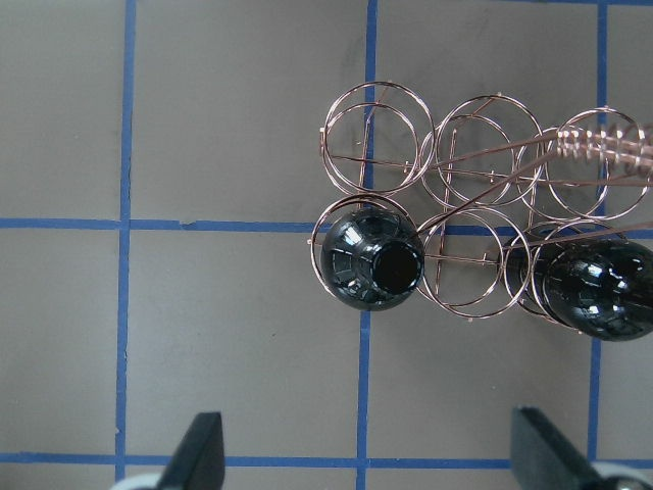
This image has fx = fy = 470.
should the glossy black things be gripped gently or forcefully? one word gently
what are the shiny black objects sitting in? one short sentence They are sitting in the copper wire rack.
Depth of the basket at <468, 184> from the viewer? [mm] 475 mm
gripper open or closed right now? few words open, fingers wide apart
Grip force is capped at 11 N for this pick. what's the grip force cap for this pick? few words 11 N
